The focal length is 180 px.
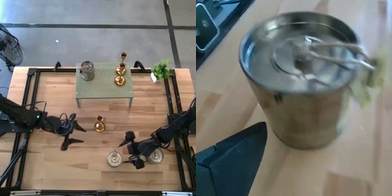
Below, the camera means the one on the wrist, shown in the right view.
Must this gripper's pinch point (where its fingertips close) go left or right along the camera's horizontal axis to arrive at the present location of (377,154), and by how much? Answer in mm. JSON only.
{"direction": "right", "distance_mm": 51}

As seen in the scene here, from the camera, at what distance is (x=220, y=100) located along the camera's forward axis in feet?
0.681

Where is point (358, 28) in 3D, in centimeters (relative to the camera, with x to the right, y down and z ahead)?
(9.7, -10.4, 25.3)

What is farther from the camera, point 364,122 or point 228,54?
point 228,54

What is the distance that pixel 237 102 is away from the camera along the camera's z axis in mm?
203

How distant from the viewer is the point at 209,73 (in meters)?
0.232

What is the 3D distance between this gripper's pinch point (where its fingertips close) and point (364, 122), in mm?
79

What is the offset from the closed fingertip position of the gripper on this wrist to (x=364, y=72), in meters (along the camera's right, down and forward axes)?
(0.019, -0.034, 0.000)

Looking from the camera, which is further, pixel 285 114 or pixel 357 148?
pixel 357 148

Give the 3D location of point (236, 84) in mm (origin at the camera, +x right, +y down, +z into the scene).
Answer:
(-67, -16, 218)

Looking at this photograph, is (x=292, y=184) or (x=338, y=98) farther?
(x=292, y=184)

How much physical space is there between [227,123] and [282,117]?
90 mm

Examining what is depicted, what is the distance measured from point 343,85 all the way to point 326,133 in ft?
0.191

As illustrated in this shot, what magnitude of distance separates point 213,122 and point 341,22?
0.157 metres

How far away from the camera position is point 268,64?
10.8 centimetres

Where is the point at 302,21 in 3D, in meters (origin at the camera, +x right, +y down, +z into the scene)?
(0.007, -0.056, 0.127)

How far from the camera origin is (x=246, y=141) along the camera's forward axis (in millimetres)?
84

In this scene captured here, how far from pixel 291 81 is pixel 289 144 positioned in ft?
0.275

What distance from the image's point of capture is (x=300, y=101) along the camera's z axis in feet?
0.334

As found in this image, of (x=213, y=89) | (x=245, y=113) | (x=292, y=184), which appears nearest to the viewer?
(x=292, y=184)

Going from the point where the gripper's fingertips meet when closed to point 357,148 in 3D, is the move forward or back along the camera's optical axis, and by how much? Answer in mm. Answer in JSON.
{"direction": "forward", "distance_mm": 52}

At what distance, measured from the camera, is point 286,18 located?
128 millimetres

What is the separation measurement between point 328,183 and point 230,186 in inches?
3.85

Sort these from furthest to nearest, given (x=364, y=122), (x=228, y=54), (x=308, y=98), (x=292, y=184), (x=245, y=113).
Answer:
(x=228, y=54)
(x=245, y=113)
(x=364, y=122)
(x=292, y=184)
(x=308, y=98)

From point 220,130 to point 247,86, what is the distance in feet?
0.189

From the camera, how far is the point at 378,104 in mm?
180

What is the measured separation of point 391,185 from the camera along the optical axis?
0.137 m
